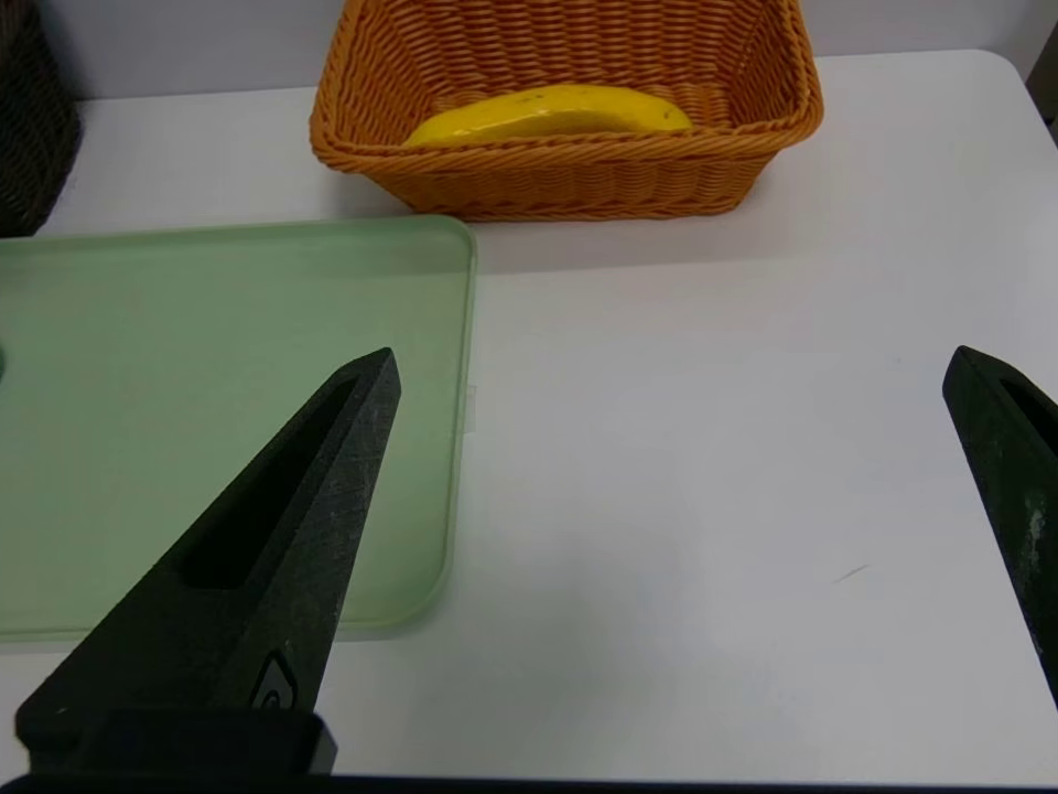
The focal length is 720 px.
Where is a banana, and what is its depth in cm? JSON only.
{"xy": [564, 108], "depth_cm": 46.7}
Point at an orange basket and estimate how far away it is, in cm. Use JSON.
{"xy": [428, 56], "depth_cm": 52.2}
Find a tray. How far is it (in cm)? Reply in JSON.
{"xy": [173, 334], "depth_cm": 44.4}
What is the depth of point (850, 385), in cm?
40.8
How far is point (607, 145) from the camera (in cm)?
39.0
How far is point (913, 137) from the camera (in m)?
0.512
